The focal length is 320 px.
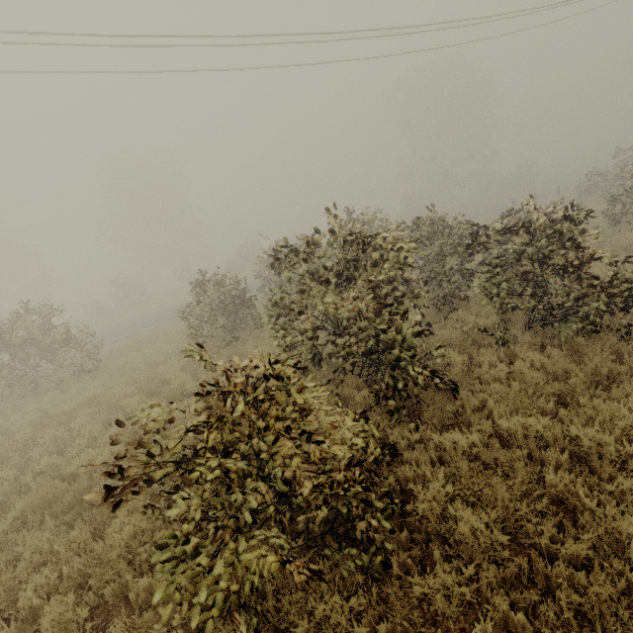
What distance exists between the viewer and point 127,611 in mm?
3926

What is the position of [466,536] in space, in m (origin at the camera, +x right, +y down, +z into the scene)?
(1.53, 2.25, 3.24)

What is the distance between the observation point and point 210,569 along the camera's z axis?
236cm

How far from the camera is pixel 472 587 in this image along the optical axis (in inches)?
117

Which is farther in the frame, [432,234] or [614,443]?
[432,234]

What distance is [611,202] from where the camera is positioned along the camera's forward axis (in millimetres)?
11859

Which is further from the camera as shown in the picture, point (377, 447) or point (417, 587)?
point (377, 447)

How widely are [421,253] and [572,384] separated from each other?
5.02m

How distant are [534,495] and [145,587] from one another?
4.68 m

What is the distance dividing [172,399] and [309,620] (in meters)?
6.98

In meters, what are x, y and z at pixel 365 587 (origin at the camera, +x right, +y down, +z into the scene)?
(0.54, 2.99, 3.50)

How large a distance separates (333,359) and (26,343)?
40.8ft

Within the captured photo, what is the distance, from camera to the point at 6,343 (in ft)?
39.5

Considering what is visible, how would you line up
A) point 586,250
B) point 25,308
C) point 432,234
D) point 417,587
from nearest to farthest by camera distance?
point 417,587 < point 586,250 < point 432,234 < point 25,308

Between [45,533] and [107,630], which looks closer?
[107,630]

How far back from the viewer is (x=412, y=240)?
17.6 feet

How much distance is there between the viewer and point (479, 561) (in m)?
3.16

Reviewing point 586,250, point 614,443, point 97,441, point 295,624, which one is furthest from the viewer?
point 97,441

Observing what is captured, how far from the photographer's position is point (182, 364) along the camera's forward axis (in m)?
11.3
